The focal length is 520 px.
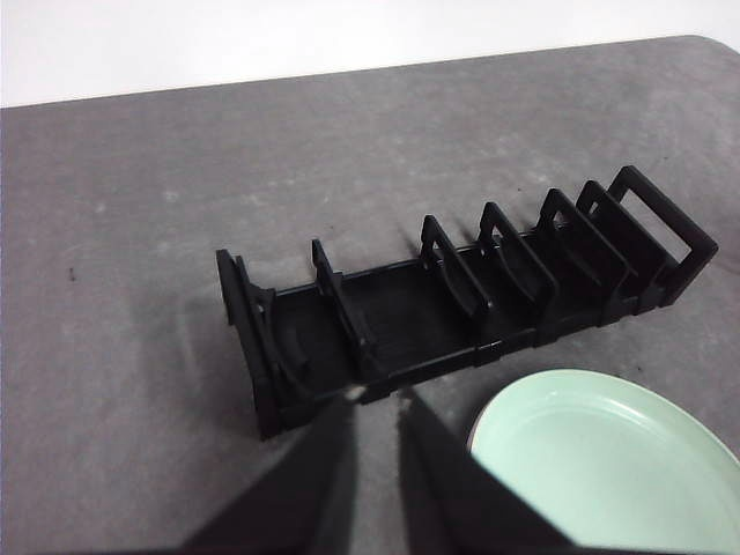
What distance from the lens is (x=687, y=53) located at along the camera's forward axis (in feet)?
2.96

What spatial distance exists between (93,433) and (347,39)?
22.26 inches

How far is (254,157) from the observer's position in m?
0.59

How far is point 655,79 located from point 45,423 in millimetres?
905

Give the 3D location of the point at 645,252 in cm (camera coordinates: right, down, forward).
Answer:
(23.3, -2.3, 45.9)

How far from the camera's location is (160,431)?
370 mm

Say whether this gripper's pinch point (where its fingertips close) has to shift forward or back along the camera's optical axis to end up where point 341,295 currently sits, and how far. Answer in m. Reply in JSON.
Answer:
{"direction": "forward", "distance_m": 0.248}

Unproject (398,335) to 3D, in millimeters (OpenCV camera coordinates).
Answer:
(17, 48, 442)

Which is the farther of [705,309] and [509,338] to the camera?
[705,309]

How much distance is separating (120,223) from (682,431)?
51.0 cm

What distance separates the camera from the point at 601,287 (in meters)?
0.46

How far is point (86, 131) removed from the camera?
58.3cm

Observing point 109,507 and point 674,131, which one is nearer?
point 109,507

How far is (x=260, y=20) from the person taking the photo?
2.094 ft

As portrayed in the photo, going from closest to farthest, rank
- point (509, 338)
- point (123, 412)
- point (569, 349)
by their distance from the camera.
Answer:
point (123, 412)
point (509, 338)
point (569, 349)

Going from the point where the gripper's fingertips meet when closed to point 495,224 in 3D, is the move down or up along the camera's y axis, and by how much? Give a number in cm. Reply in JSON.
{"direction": "up", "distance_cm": 7.8}

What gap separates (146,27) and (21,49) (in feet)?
0.43

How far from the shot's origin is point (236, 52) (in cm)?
65.5

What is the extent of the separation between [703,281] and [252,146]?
19.76 inches

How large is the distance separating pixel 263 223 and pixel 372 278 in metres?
0.13

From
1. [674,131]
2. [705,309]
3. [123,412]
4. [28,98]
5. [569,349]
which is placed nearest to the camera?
[123,412]

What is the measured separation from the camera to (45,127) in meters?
0.58

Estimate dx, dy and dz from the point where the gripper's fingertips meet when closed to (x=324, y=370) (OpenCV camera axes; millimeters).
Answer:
(-43, 42, 286)

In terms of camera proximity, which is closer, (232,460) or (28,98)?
(232,460)

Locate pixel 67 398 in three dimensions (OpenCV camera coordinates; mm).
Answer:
(-223, 86, 379)

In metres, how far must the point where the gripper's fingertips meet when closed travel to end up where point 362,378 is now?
0.27

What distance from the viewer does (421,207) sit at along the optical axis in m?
0.56
